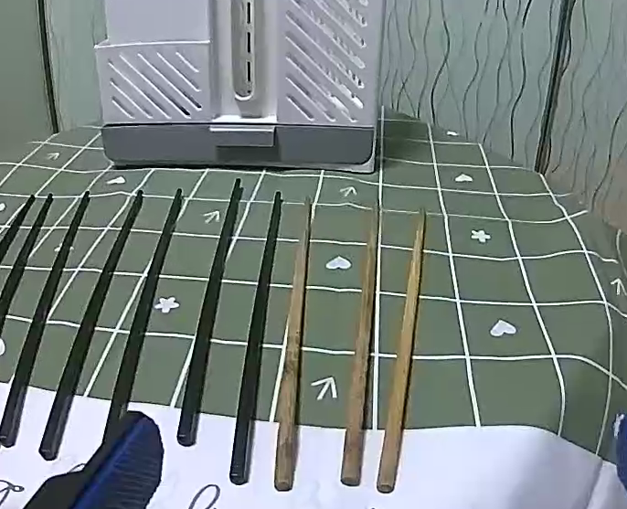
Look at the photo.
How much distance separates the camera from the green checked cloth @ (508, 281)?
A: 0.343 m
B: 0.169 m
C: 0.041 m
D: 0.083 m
A
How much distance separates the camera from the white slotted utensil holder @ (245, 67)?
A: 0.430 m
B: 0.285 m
A
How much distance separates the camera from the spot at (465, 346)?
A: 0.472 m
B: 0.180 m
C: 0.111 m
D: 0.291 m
D
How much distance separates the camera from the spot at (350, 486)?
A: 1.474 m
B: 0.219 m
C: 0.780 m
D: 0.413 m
B
